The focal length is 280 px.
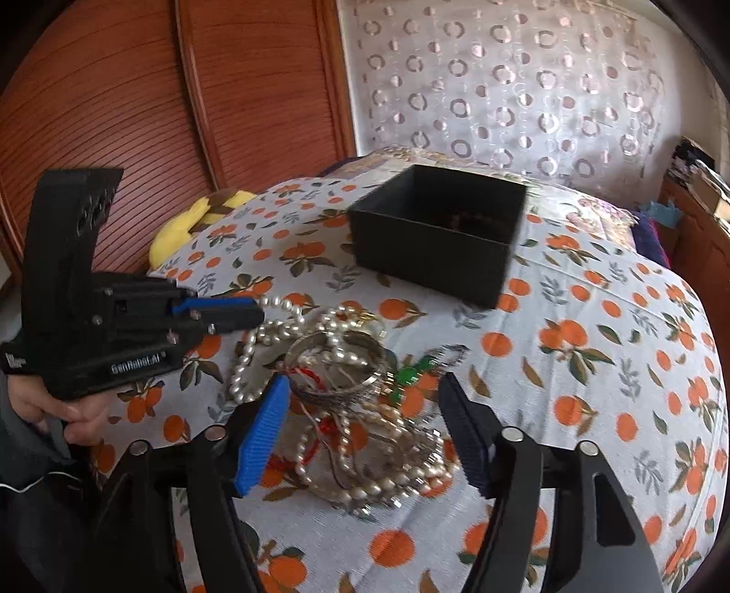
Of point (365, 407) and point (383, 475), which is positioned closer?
point (383, 475)

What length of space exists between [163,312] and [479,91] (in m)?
2.129

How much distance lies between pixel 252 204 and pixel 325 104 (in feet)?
3.378

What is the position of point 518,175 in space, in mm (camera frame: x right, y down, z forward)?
(727, -624, 1071)

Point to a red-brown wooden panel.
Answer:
(137, 113)

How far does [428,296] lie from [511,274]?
0.265 ft

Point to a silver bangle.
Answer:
(337, 364)

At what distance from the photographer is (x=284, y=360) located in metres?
0.169

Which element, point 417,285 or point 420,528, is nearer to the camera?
point 420,528

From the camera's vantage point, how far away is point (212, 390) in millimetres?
172

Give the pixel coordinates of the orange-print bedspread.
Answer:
[592, 346]

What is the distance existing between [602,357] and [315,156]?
1297mm

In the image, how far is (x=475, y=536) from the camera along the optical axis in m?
0.094

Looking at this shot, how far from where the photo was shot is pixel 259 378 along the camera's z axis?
0.176 meters

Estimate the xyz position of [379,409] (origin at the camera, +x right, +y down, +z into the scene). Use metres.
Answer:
(0.009, 0.055, 0.145)

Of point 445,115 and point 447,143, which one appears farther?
point 447,143

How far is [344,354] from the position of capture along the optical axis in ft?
0.558

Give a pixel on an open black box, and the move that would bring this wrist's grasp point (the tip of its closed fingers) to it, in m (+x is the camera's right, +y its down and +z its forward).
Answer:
(434, 241), offset (0.047, -0.081, 0.054)

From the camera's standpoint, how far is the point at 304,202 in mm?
370

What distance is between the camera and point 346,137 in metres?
1.278

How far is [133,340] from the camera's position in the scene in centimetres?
10.3

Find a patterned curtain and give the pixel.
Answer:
[501, 81]
